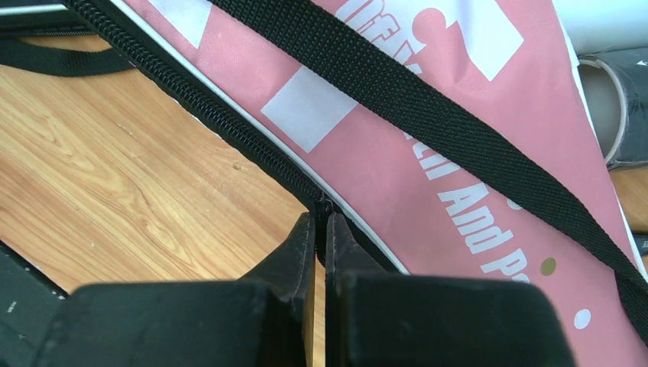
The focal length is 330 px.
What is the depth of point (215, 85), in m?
0.128
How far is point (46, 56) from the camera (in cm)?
22.4
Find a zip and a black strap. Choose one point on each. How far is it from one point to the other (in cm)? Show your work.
Zip: pixel (232, 128), depth ~ 13.2 cm
Black strap: pixel (46, 60), depth ~ 22.4 cm
Gap across the image ~ 16.6 cm
Depth gap = 22.4 - 13.2 = 9.2 cm
Distance = sqrt(gap across the image**2 + depth gap**2) = sqrt(16.6**2 + 9.2**2) = 19.0 cm
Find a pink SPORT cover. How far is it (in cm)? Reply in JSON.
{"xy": [484, 47], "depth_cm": 13.6}
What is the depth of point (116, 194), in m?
0.228
